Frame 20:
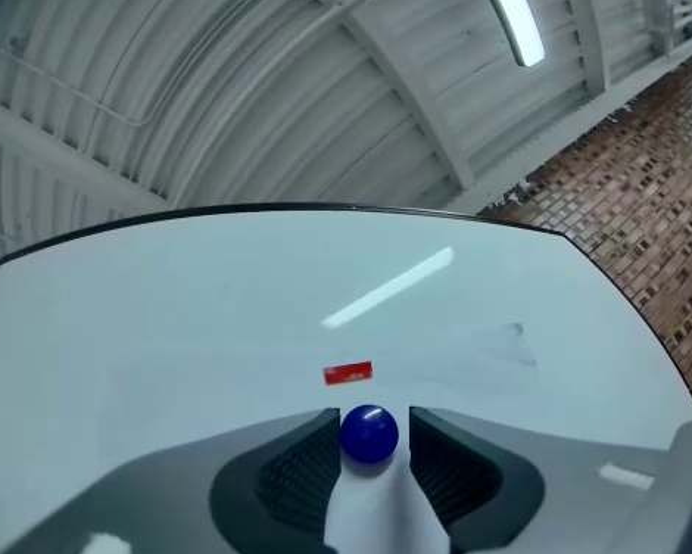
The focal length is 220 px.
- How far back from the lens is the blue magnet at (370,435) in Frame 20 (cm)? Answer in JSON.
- {"value_cm": 9.8}
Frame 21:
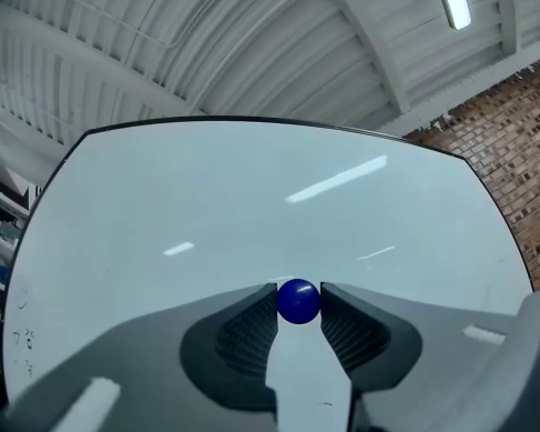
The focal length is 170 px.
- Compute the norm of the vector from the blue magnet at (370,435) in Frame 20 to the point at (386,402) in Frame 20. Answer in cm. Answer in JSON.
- {"value_cm": 3.6}
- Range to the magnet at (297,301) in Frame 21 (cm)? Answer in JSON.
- {"value_cm": 10.4}
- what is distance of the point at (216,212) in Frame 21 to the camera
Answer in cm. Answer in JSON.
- {"value_cm": 20.3}
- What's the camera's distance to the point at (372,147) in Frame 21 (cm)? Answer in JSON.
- {"value_cm": 29.0}
